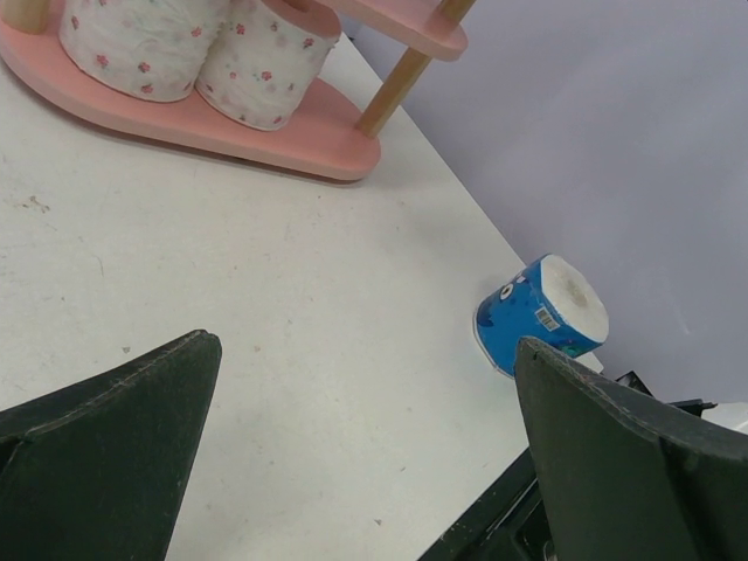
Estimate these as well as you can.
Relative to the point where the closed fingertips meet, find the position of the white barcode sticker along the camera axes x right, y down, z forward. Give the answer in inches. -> (6.6, 0.5, 13.9)
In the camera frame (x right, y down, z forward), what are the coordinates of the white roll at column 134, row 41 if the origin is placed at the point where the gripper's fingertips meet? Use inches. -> (-7.5, -8.3, 9.7)
